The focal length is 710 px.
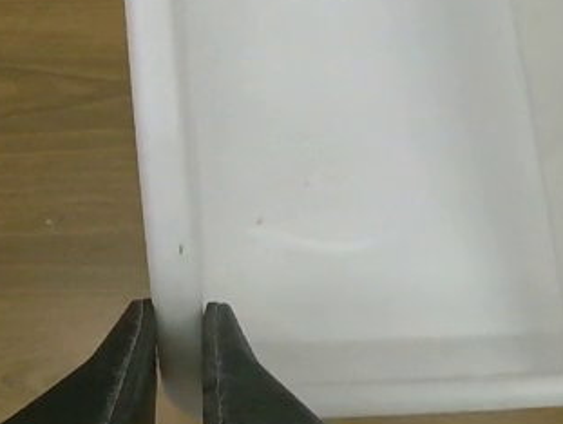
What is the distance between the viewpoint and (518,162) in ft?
0.735

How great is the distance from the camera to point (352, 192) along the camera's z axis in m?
0.213

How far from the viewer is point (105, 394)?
0.092 metres

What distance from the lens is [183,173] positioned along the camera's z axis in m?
0.136

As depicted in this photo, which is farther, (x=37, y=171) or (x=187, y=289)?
(x=37, y=171)

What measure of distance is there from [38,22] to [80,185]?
10.2 centimetres

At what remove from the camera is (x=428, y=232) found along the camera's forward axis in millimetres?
213

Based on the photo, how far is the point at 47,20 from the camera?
403 mm

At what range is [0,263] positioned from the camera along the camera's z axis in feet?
1.220

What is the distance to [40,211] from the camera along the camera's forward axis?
14.95 inches

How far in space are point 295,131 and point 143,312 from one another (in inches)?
3.86

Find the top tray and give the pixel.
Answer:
[145,57]

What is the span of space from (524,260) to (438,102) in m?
0.054

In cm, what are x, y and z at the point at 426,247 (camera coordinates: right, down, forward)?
(4.2, 1.0, 21.2)

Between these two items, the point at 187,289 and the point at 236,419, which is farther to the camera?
the point at 187,289

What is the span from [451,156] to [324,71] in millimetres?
46

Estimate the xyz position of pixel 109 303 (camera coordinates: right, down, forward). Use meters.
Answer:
(-0.092, 0.049, 0.372)
